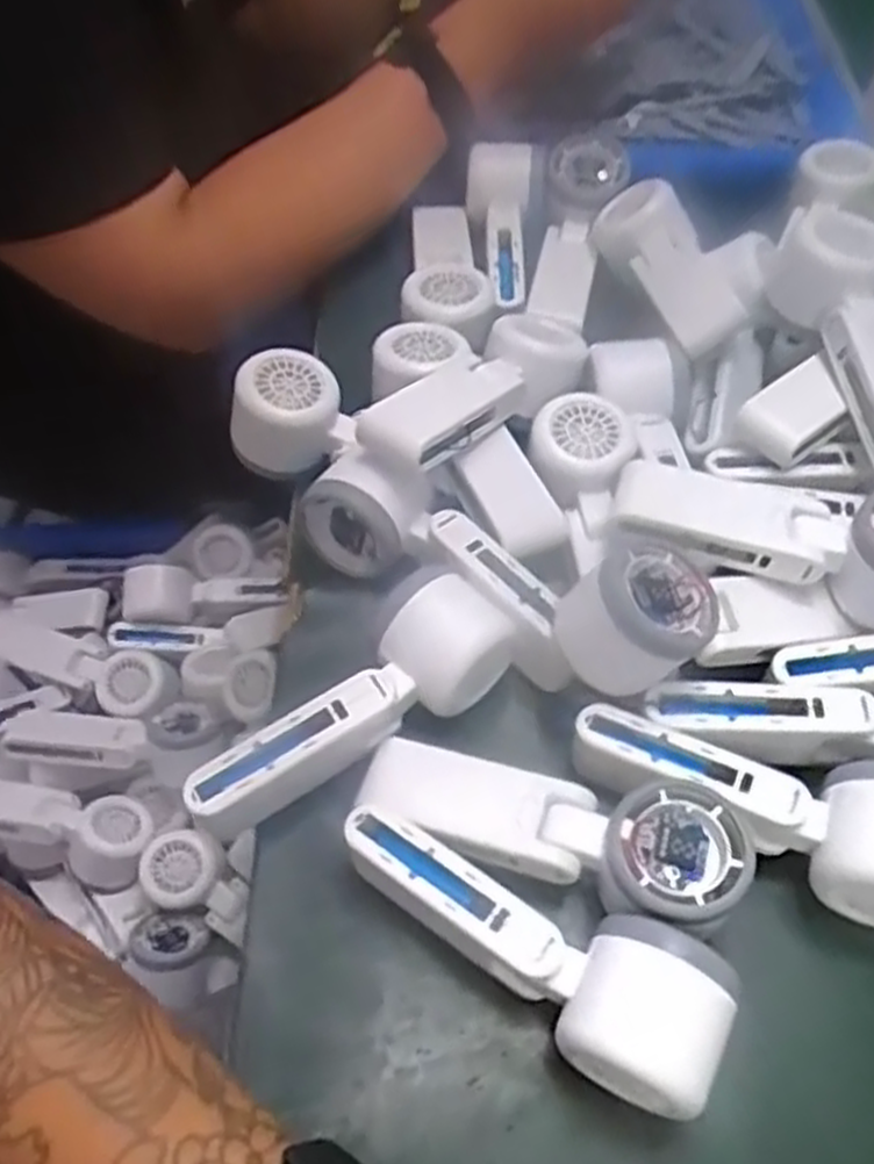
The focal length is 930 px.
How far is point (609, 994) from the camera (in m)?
0.342
